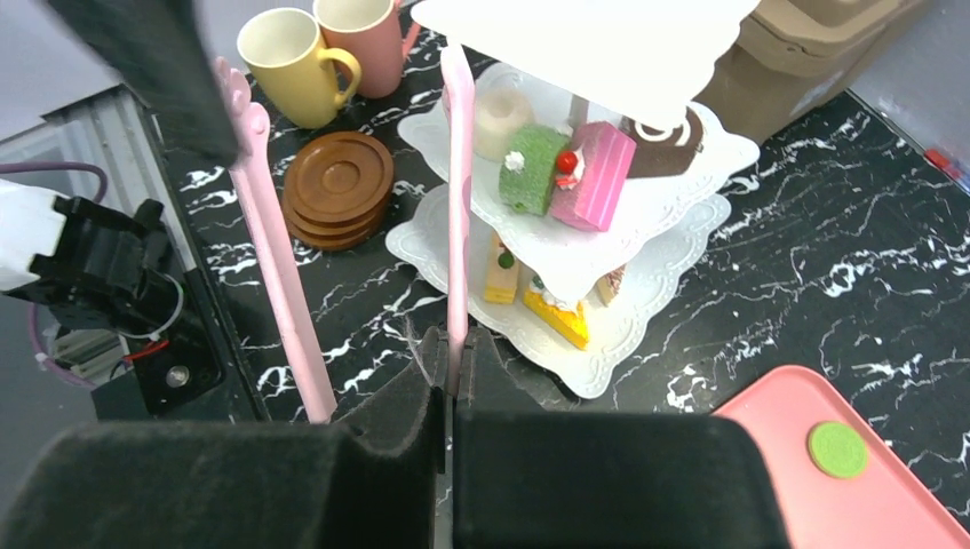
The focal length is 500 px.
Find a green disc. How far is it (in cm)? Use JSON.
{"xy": [836, 445], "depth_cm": 40.2}
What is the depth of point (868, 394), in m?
0.426
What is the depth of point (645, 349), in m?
0.449
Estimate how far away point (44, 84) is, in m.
0.545
